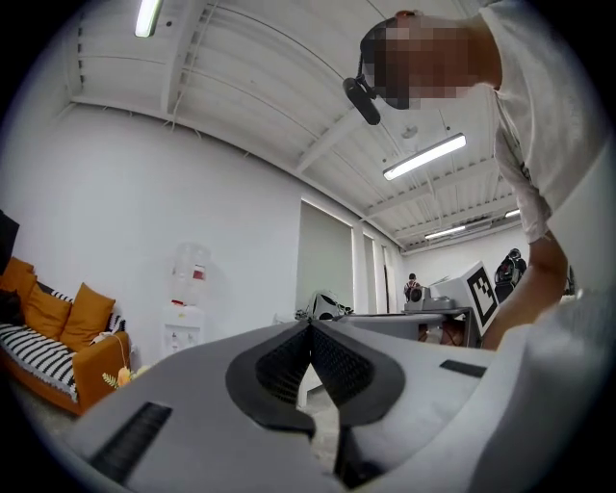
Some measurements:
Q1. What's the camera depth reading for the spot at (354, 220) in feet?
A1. 10.4 ft.

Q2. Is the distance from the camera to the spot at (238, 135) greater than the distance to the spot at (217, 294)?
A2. Yep.

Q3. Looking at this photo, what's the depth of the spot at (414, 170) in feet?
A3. 6.5 ft.

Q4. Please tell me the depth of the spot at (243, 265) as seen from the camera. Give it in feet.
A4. 4.8 ft.

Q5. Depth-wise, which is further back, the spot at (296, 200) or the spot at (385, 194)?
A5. The spot at (385, 194).

